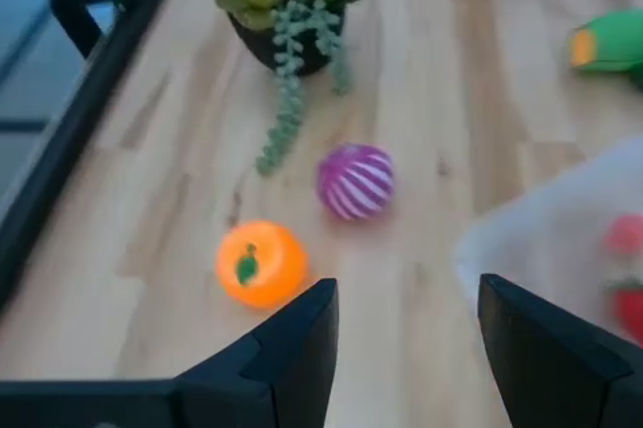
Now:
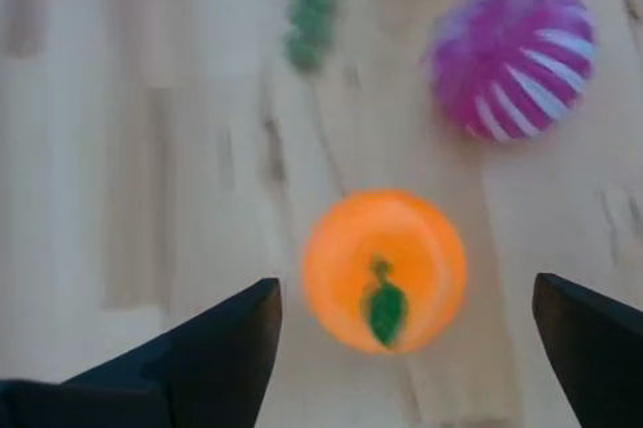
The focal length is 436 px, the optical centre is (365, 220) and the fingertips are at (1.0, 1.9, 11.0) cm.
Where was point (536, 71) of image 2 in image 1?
[352, 179]
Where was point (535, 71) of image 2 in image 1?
[352, 179]
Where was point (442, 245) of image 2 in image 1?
[284, 246]
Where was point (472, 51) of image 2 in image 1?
[327, 167]
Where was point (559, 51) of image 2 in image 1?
[364, 172]
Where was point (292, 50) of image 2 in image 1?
[260, 165]
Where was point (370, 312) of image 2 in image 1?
[239, 267]
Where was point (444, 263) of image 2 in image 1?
[282, 254]
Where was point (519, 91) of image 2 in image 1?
[345, 188]
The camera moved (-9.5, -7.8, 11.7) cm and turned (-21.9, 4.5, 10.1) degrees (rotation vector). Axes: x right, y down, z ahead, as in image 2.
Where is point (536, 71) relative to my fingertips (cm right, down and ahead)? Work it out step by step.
In image 1: (352, 179)
Lens distortion: small
With the camera's turn undone = (352, 179) rotated by (21.9, -4.5, -10.1) degrees = (290, 2)
Parallax in x = 290 - 536 = -246 px
Pixels from centre = 290 - 365 = -75 px
Depth = (focal length * move right - pixels from centre * move ahead) / parallax = (436 * (-9.5) - (-75) * 11.7) / (-246) = (-4142 - (-877.5)) / (-246) = -3264.5 / (-246) = 13.3 cm
Right of the camera = (x - centre x) * depth / focal length = (536 - 365) * 13.3 / 436 = 5.2 cm
Down from the camera = (y - centre y) * depth / focal length = (71 - 220) * 13.3 / 436 = -4.5 cm
From the fingertips = (right, down, depth) - fingertips = (5.2, -4.5, 13.3) - (1.0, 1.9, 11.0) = (4.2, -6.4, 2.3) cm
Would closing now pinch that exact spot? no
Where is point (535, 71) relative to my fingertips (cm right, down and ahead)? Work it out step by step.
In image 1: (352, 179)
Lens distortion: small
With the camera's turn undone = (352, 179) rotated by (21.9, -4.5, -10.1) degrees = (290, 2)
Parallax in x = 290 - 535 = -245 px
Pixels from centre = 290 - 365 = -75 px
Depth = (focal length * move right - pixels from centre * move ahead) / parallax = (436 * (-9.5) - (-75) * 11.7) / (-245) = (-4142 - (-877.5)) / (-245) = -3264.5 / (-245) = 13.3 cm
Right of the camera = (x - centre x) * depth / focal length = (535 - 365) * 13.3 / 436 = 5.2 cm
Down from the camera = (y - centre y) * depth / focal length = (71 - 220) * 13.3 / 436 = -4.5 cm
From the fingertips = (right, down, depth) - fingertips = (5.2, -4.5, 13.3) - (1.0, 1.9, 11.0) = (4.2, -6.4, 2.3) cm
Would closing now pinch that exact spot? no
